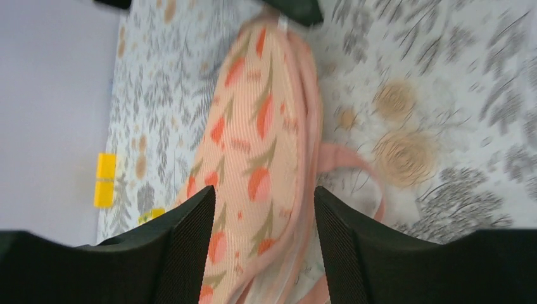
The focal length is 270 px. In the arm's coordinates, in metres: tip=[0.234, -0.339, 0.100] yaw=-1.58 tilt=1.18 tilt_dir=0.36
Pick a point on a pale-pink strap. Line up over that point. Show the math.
Pale-pink strap: at (354, 166)
Where the gripper would land: (289, 190)
Gap right in the picture ≈ 0.012 m
Gap up in the picture ≈ 0.020 m
Picture right, in the arm's axes = (cos(yaw), sin(yaw)) = (cos(-1.58), sin(-1.58)) = (-0.009, -1.000)
Picture up, in the arm's axes = (-sin(yaw), cos(yaw)) = (1.000, -0.009)
Move = gap right * picture right + gap up * picture up = 0.012 * (-0.009, -1.000) + 0.020 * (1.000, -0.009) = (0.020, -0.012) m
Target = tip + move = (0.234, -0.339) + (0.020, -0.012) = (0.254, -0.351) m
Length of the move = sqrt(0.020^2 + (-0.012)^2) = 0.023 m
Lined up already (within 0.02 m)? 0.023 >= 0.02, so no
